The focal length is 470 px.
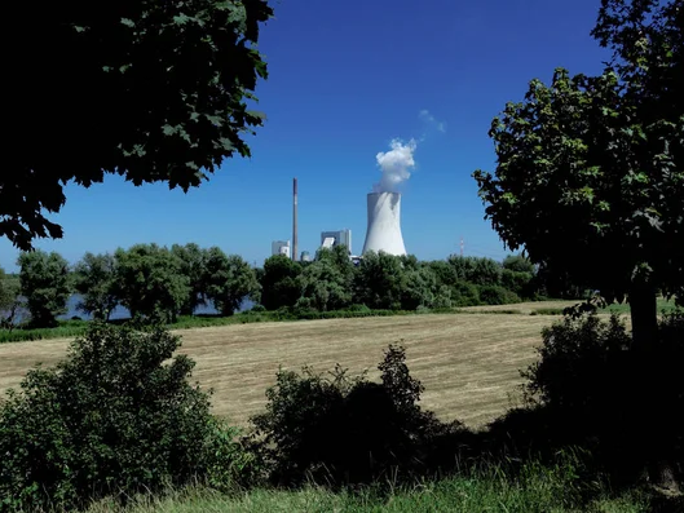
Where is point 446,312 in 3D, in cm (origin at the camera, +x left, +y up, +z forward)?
(-1539, -818, 6866)

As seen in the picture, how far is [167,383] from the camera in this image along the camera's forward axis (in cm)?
868

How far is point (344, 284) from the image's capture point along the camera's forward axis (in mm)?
78961

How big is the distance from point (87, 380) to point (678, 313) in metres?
13.1

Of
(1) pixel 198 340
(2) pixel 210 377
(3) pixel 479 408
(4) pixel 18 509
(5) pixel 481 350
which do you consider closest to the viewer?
(4) pixel 18 509

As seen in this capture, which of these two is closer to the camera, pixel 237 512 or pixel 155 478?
pixel 237 512

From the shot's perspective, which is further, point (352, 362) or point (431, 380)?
point (352, 362)

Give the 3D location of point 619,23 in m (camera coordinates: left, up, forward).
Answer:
(-6.28, 5.26, 10.45)

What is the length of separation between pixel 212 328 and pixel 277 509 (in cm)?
5418

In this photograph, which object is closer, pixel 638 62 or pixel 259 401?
pixel 638 62

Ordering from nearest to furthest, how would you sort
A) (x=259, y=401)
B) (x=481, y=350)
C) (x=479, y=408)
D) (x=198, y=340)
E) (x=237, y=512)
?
1. (x=237, y=512)
2. (x=479, y=408)
3. (x=259, y=401)
4. (x=481, y=350)
5. (x=198, y=340)

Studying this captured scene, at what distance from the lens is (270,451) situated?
9070 mm

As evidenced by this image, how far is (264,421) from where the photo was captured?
9059 millimetres

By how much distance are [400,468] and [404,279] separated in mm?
67326

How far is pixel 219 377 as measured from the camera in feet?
94.1

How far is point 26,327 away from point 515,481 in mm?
77106

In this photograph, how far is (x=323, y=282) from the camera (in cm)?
7657

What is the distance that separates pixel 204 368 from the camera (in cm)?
3220

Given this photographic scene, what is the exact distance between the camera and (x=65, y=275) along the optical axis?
233ft

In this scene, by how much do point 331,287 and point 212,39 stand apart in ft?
237

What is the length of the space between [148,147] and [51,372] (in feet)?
20.1

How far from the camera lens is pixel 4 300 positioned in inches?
2385

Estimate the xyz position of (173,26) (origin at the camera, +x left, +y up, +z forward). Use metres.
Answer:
(1.36, 1.86, 3.87)
